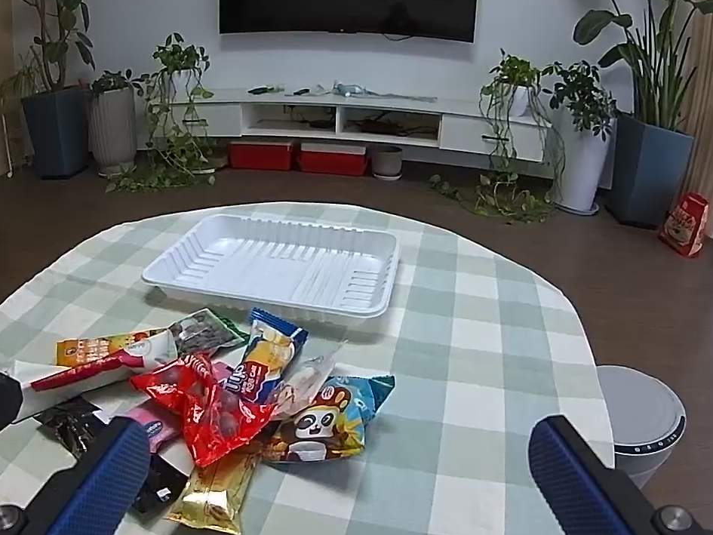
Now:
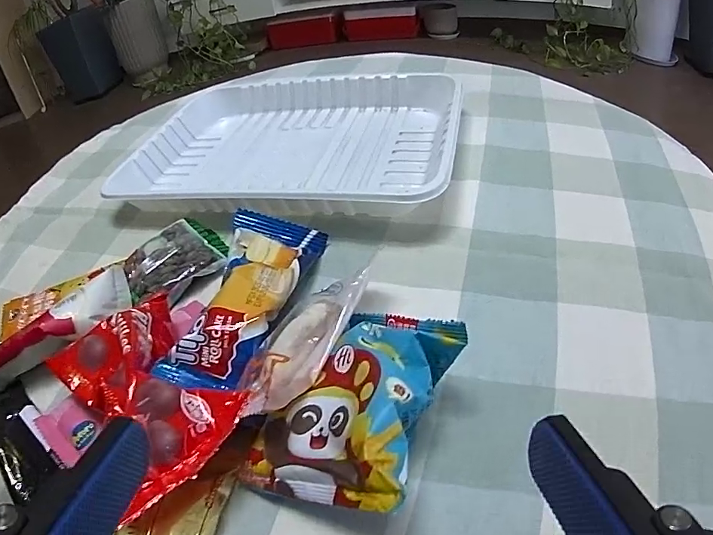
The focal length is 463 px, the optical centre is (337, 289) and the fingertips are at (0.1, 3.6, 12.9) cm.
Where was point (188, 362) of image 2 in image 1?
[234, 389]
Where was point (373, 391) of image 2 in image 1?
[347, 403]
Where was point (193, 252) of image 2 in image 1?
[219, 331]
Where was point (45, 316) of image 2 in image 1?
[120, 353]
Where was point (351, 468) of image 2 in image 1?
[336, 438]
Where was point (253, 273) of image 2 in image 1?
[269, 346]
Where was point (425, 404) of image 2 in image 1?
[372, 416]
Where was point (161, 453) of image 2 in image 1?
[226, 431]
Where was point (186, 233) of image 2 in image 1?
[212, 318]
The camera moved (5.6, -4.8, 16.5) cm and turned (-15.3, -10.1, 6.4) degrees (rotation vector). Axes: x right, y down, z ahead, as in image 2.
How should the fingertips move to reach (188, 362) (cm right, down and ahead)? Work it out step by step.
Same point in image 1: (234, 389)
Lens distortion: small
Without the rotation = (234, 389) rotated by (15.3, 10.1, -6.4) degrees = (323, 269)
Shift in x = 323 - 188 = 135 px
Pixels from centre = 323 - 337 = -14 px
Depth = (focal length · move right - pixels from centre · move ahead) / shift = (463 · 5.6 - (-14) · 16.5) / 135 = (2592.8 - (-231)) / 135 = 2823.8 / 135 = 20.9 cm
Right of the camera ≈ -7.1 cm
Down from the camera ≈ 3.5 cm
From the fingertips = (right, down, depth) - fingertips = (-7.1, 3.5, 20.9) - (0.1, 3.6, 12.9) = (-7.2, -0.1, 8.0) cm
Between the fingers? no
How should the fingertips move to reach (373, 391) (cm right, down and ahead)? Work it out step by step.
Same point in image 1: (347, 403)
Lens distortion: small
Without the rotation = (347, 403) rotated by (15.3, 10.1, -6.4) degrees = (434, 272)
Shift in y = 272 - 391 = -119 px
Pixels from centre = 272 - 289 = -17 px
Depth = (focal length · move down - pixels from centre · move ahead) / shift = (463 · (-4.8) - (-17) · 16.5) / (-119) = (-2222.4 - (-280.5)) / (-119) = -1941.9 / (-119) = 16.3 cm
Right of the camera = (x - centre x) · depth / focal length = (373 - 337) · 16.3 / 463 = 1.3 cm
Down from the camera = (y - centre y) · depth / focal length = (391 - 289) · 16.3 / 463 = 3.6 cm
From the fingertips = (right, down, depth) - fingertips = (1.3, 3.6, 16.3) - (0.1, 3.6, 12.9) = (1.2, 0.0, 3.4) cm
Between the fingers? no
